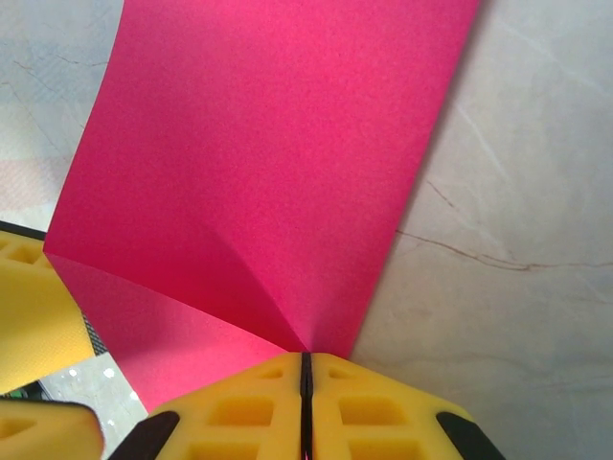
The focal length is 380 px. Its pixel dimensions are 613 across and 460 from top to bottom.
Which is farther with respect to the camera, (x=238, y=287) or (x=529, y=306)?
(x=238, y=287)

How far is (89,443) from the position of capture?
80 mm

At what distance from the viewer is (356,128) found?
0.242ft

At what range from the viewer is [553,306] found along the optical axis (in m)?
0.061

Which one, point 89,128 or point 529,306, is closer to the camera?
point 529,306

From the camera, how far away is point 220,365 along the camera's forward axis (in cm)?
11.0

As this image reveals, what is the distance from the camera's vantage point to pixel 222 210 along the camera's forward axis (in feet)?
0.328

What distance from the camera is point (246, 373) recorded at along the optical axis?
7.8 cm

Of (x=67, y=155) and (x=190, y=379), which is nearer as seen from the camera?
(x=190, y=379)

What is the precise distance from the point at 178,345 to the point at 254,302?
0.108 ft

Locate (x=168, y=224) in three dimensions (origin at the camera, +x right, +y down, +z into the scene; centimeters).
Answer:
(-3.9, -0.2, 11.1)

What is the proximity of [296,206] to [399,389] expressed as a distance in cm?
4.4

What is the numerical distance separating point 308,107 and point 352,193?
0.020 meters

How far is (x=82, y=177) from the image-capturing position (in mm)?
121

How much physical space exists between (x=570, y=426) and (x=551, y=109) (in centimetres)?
5.3

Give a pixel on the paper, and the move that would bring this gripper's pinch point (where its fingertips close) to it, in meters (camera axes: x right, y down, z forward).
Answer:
(278, 145), offset (-0.007, -0.055, -0.007)

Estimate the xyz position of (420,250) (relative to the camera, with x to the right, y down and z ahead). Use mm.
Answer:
(23, 4, 73)

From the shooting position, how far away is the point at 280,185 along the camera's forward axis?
88 mm
